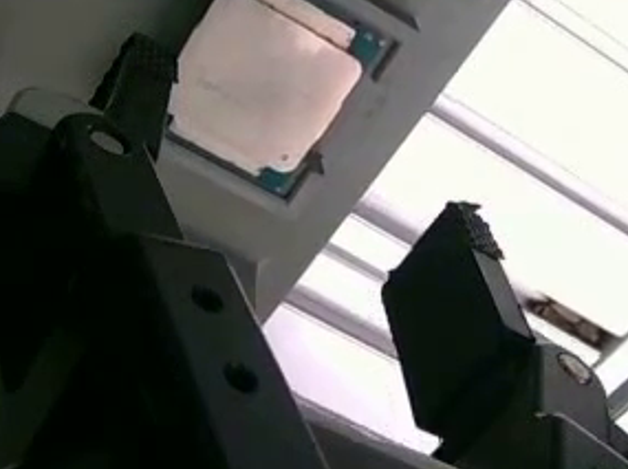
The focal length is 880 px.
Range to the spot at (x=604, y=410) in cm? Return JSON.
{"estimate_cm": 12.3}

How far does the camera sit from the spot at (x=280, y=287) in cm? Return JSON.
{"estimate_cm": 27.7}

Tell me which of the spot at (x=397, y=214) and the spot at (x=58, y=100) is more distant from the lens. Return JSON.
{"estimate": "spot at (x=397, y=214)"}

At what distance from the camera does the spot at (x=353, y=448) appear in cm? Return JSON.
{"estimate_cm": 9.0}

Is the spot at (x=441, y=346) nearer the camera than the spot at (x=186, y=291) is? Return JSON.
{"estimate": false}

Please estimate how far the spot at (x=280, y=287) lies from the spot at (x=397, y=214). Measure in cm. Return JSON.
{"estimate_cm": 4.3}

